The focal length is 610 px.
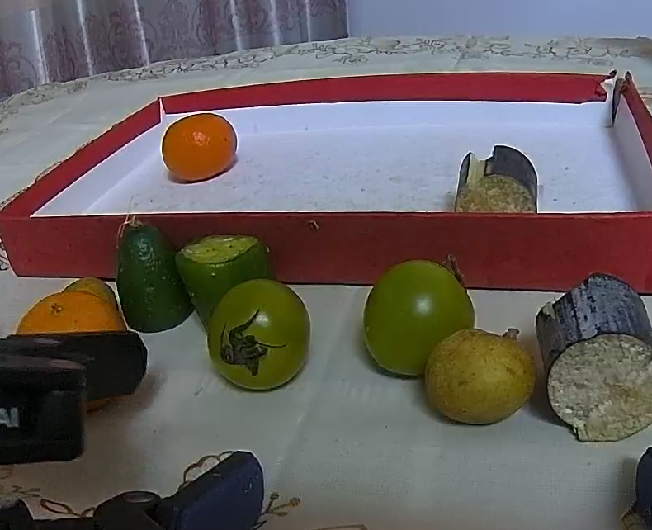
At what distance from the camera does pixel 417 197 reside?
0.994ft

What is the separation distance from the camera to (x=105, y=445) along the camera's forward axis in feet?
0.609

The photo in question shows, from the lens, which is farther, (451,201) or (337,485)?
(451,201)

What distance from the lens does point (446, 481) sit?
0.154 m

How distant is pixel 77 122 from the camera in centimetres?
57.6

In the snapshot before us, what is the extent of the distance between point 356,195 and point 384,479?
183 mm

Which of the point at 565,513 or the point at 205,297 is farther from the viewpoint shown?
the point at 205,297

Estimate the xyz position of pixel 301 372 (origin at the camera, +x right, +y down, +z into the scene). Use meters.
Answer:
(-0.009, 0.035, 0.204)

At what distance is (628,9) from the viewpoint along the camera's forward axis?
0.991m

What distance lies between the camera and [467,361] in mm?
162

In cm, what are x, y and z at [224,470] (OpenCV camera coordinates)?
(-2.2, 4.1, 11.9)

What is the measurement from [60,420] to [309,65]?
0.535m

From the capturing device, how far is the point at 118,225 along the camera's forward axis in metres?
0.256

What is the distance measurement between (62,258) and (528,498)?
0.235 m

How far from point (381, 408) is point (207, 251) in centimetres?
8.6

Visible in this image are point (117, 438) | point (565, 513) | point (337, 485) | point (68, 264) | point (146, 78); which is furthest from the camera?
point (146, 78)

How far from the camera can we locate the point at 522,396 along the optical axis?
16.0 centimetres
